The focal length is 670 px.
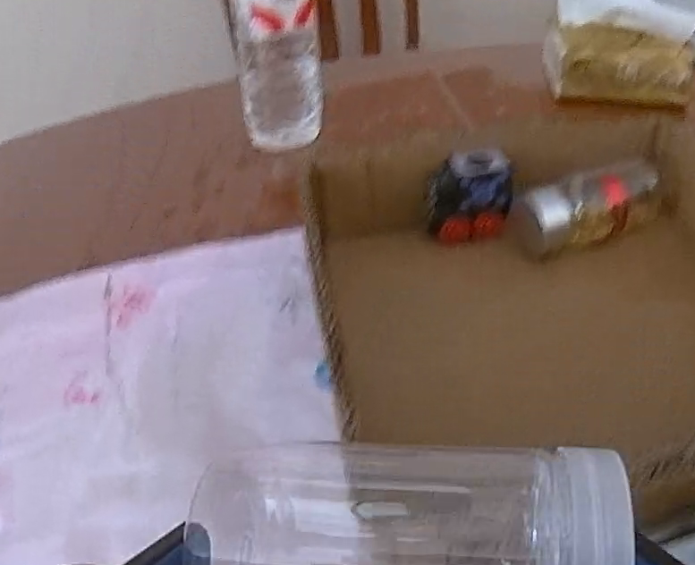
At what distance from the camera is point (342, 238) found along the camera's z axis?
43.3 cm

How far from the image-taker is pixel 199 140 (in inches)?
23.29

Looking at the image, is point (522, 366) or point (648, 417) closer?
point (648, 417)

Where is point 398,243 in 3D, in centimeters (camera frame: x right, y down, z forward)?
(3.2, -2.5, 42.5)

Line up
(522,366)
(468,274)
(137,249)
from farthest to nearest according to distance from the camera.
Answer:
1. (137,249)
2. (468,274)
3. (522,366)

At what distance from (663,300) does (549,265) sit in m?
0.074

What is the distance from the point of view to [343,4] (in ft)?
4.025

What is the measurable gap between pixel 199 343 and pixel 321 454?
27.4 cm

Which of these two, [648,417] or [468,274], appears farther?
[468,274]

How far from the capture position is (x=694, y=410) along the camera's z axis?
0.997 feet

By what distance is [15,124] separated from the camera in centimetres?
127.6

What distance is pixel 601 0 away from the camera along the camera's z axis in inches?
21.19

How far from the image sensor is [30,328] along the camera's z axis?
0.417m

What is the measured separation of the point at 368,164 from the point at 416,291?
0.085 meters

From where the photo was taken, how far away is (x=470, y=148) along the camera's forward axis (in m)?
0.412

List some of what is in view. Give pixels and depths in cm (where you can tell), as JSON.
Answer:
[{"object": "blue toy train", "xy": [471, 195], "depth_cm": 39.9}, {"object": "clear plastic jar", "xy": [411, 557]}, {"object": "tin can", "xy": [590, 208], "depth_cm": 38.3}, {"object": "cardboard box", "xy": [595, 311], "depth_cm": 36.3}]

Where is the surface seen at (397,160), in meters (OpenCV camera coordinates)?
(0.030, -0.076, 0.409)

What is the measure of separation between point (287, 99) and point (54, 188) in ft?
0.748
